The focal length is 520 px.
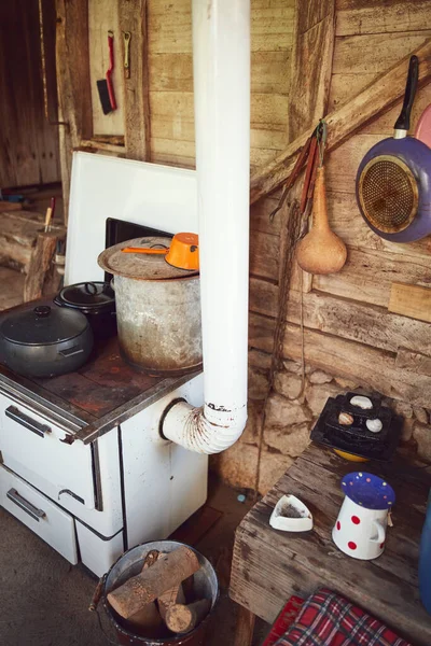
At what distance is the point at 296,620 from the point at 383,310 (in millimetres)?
1177

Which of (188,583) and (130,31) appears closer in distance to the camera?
(188,583)

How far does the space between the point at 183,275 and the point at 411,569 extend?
127 cm

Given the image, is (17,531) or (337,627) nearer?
(337,627)

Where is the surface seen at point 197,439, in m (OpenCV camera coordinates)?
(-0.07, 0.48, 2.12)

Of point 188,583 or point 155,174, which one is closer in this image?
point 188,583

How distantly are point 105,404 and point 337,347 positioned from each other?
1024 millimetres

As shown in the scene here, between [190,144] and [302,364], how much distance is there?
3.99ft

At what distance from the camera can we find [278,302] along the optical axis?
7.73 ft

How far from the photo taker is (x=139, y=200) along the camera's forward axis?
2.68m

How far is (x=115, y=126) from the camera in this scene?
9.62ft

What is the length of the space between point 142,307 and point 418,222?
1082 millimetres

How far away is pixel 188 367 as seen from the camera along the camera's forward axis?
7.48 feet

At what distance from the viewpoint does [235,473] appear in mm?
2932

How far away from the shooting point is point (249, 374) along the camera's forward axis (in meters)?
2.66

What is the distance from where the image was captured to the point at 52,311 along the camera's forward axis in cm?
227

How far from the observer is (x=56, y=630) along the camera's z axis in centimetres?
221

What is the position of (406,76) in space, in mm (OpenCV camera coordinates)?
(635, -817, 1721)

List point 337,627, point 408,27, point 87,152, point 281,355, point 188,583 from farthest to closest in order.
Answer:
point 87,152
point 281,355
point 188,583
point 408,27
point 337,627

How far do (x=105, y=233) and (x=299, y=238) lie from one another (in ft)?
3.97

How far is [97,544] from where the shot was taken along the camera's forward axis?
2.25 m

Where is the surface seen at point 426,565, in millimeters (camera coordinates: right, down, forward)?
(582, 672, 1434)

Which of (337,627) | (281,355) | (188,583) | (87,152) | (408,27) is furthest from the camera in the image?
(87,152)
